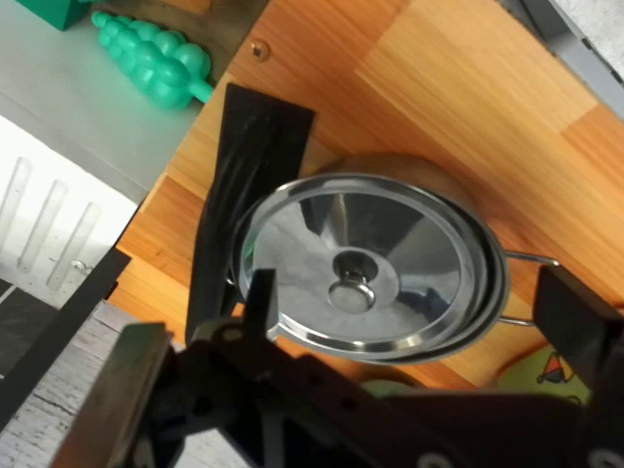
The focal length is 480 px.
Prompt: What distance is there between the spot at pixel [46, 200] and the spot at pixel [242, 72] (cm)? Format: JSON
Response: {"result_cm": 13.7}

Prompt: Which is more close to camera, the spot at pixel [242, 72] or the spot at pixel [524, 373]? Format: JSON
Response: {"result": "spot at pixel [242, 72]"}

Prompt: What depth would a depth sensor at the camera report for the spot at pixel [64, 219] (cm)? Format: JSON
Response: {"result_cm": 25.3}

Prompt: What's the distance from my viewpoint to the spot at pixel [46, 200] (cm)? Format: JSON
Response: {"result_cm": 24.9}

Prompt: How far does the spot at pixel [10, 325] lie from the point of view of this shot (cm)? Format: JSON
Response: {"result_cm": 28.3}

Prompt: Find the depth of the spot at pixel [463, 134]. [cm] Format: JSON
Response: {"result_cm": 17.1}

